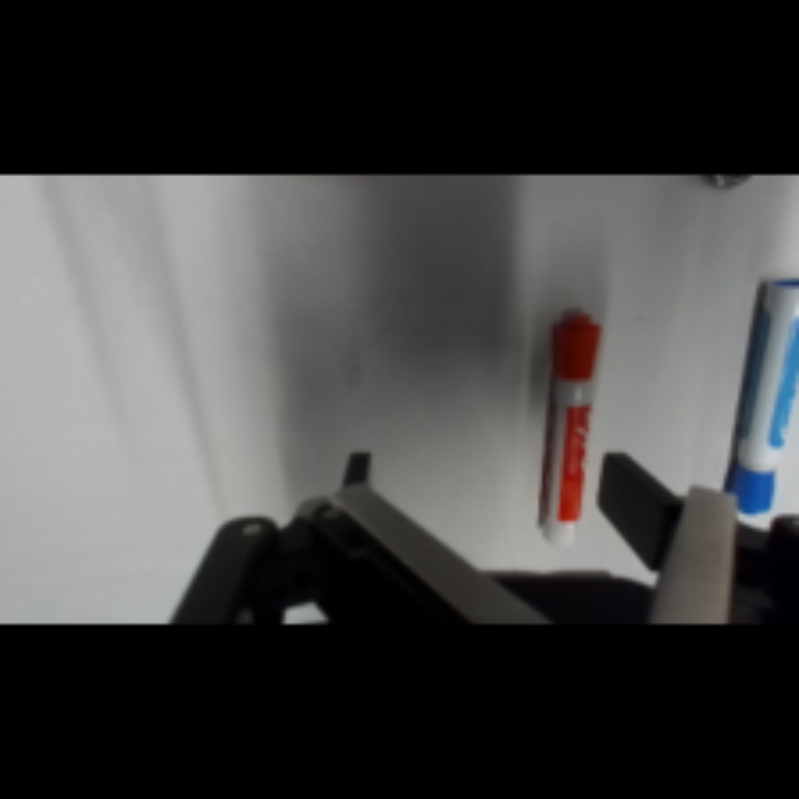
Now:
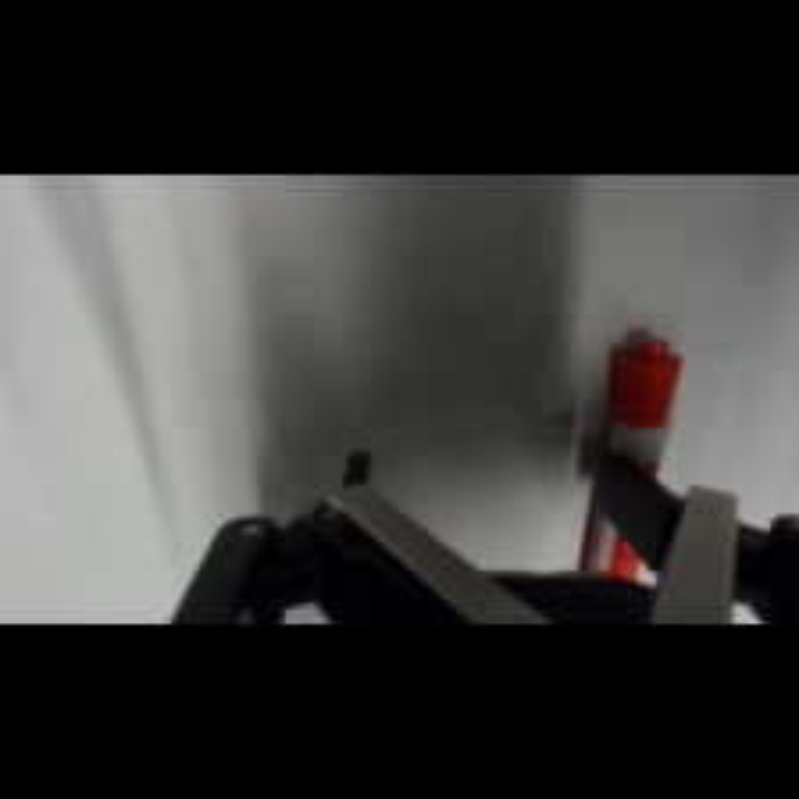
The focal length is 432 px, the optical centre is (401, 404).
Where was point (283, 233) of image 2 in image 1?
[298, 233]
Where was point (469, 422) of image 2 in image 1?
[443, 379]
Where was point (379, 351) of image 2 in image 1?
[373, 323]
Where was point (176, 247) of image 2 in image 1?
[217, 244]
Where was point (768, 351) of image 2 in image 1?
[674, 321]
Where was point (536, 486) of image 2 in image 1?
[498, 430]
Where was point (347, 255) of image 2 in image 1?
[347, 249]
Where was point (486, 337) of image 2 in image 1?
[455, 311]
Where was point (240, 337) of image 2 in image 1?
[266, 313]
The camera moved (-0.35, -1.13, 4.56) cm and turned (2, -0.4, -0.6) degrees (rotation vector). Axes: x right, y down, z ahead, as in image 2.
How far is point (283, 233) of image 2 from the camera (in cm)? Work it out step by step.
In image 1: (298, 233)
Lens distortion: small
With the camera's turn undone = (298, 233) rotated by (-2, 0.4, 0.6) degrees = (304, 249)
Disparity in x = 304 - 283 = 21 px
Pixels from centre = 304 - 401 = -97 px
Depth = (focal length * move right - pixels from centre * move ahead) / disparity = (432 * (-0.35) - (-97) * 4.56) / 21 = (-151.2 - (-442.32)) / 21 = 291.12 / 21 = 13.9 cm
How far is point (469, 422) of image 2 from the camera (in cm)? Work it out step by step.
In image 1: (443, 379)
Lens distortion: small
With the camera's turn undone = (443, 379) rotated by (-2, 0.4, 0.6) degrees = (446, 395)
Disparity in y = 395 - 422 = -27 px
Pixels from centre = 395 - 404 = -9 px
Depth = (focal length * move down - pixels from centre * move ahead) / disparity = (432 * (-1.13) - (-9) * 4.56) / (-27) = (-488.16 - (-41.04)) / (-27) = -447.12 / (-27) = 16.6 cm
